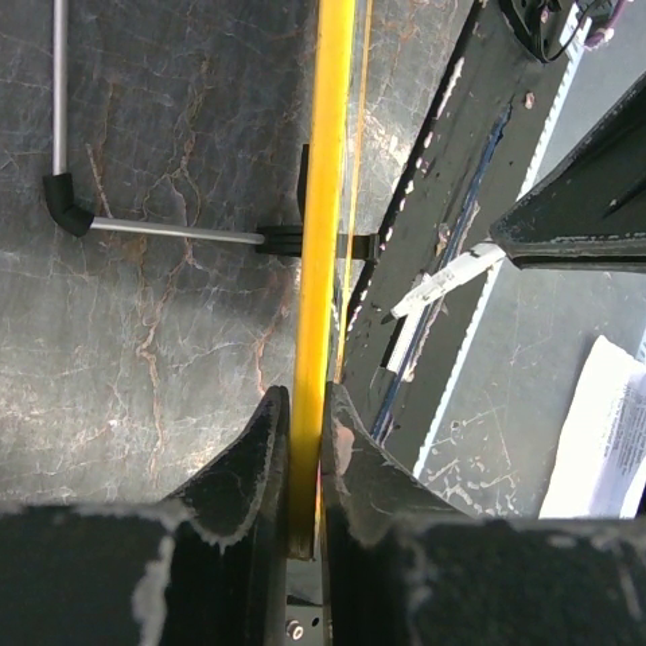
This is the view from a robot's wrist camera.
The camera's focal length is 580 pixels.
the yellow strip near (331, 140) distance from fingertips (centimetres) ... 7.3
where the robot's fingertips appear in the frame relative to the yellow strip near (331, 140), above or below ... below
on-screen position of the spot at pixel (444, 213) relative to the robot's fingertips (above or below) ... above
